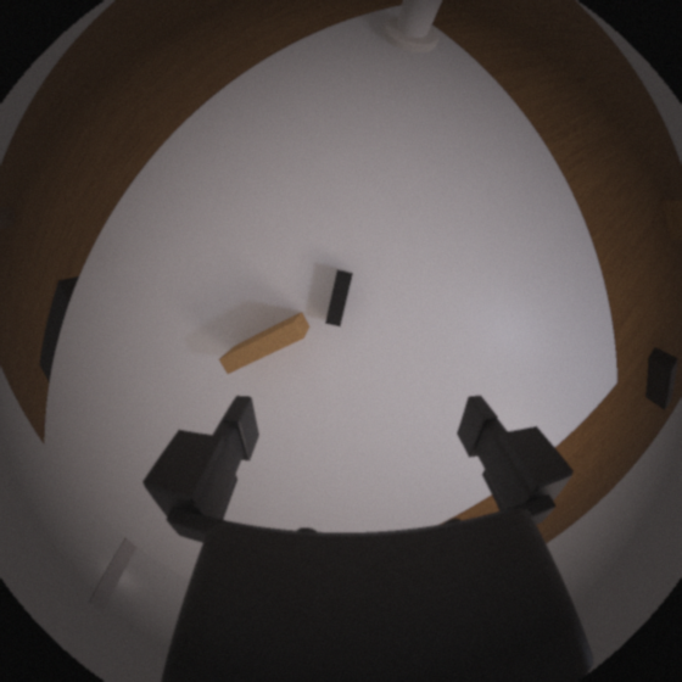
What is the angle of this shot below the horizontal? 72 degrees
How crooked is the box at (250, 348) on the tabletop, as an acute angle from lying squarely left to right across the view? 25 degrees
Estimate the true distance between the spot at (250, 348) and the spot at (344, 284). 14 cm
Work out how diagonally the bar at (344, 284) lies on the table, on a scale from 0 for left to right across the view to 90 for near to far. 77 degrees
